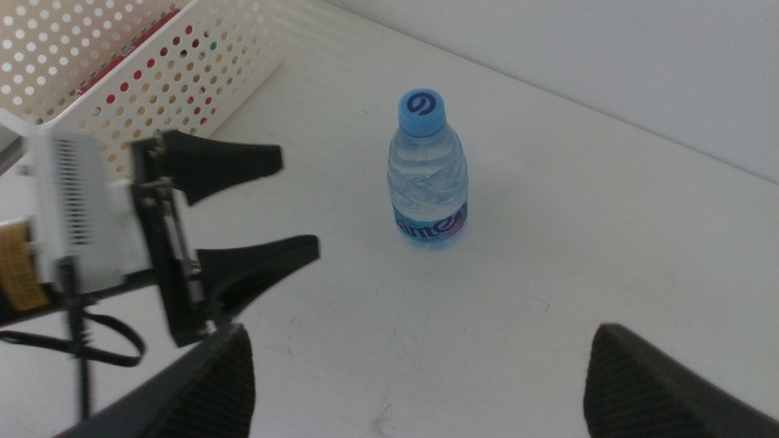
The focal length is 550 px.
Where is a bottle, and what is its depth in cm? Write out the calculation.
Location: (429, 177)
Endpoints: (387, 166), (466, 166)
Apparent size = 466 − 387 = 79 px
Actual size ≈ 6.1 cm
Depth = focal length × actual size / apparent size = 550 × 6.1 / 79 = 42.5 cm
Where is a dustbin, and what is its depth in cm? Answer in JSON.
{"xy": [184, 55], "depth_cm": 50.4}
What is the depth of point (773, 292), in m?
0.46
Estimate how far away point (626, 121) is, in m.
0.56
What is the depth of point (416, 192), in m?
0.42
